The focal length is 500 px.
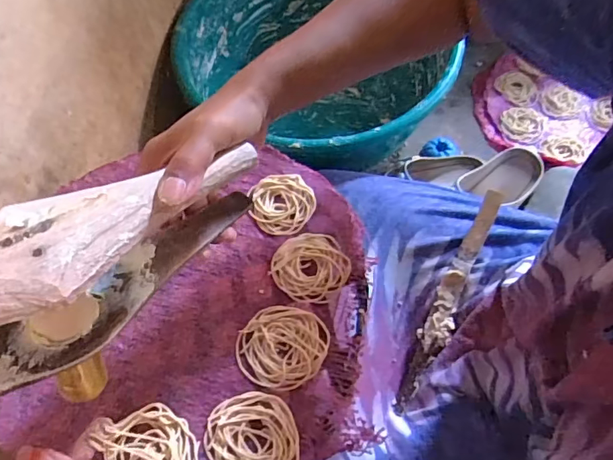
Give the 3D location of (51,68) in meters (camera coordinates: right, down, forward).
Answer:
(-0.272, -0.173, 0.532)

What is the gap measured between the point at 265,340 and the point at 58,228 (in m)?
0.223

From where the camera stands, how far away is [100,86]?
62.5 centimetres

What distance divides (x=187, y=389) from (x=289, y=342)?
0.311ft

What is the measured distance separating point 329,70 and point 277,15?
60.6cm

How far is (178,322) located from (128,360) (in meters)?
0.053

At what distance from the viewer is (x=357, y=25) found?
380 millimetres

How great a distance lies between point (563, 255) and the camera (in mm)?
346

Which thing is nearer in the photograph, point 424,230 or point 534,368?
point 534,368

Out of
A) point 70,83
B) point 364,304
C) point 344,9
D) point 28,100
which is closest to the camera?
point 344,9

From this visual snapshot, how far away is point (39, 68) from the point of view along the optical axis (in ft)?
1.681

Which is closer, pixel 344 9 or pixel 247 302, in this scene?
pixel 344 9

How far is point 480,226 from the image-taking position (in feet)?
1.790

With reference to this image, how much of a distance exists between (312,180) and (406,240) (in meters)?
0.144

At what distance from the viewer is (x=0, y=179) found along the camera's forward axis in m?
0.475

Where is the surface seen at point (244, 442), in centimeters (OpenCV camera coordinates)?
(-5.0, 17.1, 39.9)

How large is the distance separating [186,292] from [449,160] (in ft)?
1.589

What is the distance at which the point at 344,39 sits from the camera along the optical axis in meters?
0.378

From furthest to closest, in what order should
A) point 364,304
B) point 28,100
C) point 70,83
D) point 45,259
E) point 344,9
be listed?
point 70,83
point 28,100
point 364,304
point 344,9
point 45,259

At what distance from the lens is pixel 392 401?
0.537 m

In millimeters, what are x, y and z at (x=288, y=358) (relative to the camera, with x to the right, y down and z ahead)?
(-15, 111, 430)

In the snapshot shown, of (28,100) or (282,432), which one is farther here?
(28,100)

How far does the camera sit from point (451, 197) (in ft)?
1.995
